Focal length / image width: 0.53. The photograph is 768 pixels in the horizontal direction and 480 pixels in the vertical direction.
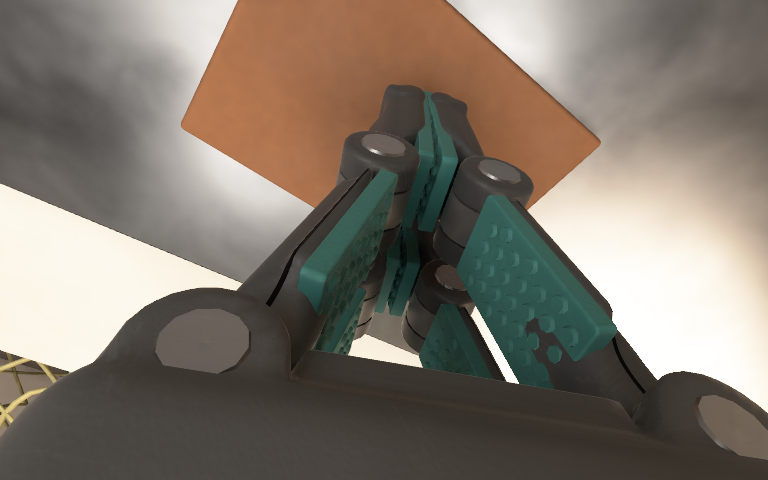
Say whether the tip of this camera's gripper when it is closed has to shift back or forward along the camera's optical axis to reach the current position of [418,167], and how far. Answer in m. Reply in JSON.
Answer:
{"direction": "back", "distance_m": 0.042}

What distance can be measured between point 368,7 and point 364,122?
1.45 inches

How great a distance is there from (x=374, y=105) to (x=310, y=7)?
0.036m

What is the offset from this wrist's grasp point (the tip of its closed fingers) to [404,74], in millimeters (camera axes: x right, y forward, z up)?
(0, 14, 40)

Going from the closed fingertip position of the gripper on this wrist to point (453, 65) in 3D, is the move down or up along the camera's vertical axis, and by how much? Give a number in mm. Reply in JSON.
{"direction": "up", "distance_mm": 42}

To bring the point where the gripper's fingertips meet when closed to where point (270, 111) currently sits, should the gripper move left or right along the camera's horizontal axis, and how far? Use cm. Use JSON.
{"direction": "left", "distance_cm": 4.8}

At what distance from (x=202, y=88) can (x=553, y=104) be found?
0.403ft

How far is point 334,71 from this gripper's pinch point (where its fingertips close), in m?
0.049

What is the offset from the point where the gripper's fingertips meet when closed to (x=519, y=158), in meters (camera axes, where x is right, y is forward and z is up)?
(0.045, 0.032, 0.015)

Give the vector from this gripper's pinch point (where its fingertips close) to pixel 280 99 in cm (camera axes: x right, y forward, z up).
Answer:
(-4.3, 2.0, 3.4)

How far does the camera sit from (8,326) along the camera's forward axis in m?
0.245

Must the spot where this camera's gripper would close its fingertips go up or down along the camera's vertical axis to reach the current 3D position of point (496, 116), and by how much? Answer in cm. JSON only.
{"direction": "up", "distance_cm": 2.8}

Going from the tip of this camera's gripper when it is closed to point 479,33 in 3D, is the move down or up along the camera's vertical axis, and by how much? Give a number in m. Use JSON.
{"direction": "up", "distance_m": 0.050}

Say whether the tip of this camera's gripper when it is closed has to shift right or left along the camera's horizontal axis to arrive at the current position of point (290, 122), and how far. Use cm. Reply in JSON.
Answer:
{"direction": "left", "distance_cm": 4.1}

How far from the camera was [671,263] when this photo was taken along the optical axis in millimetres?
193

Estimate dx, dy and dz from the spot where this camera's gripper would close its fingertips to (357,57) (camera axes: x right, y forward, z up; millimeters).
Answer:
(-16, 11, 45)

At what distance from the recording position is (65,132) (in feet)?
0.528

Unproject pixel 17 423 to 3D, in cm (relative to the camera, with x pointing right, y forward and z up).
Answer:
(-2.7, 3.0, -1.3)

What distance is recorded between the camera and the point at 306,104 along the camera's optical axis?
0.149m

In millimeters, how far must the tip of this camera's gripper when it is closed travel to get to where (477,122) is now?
44
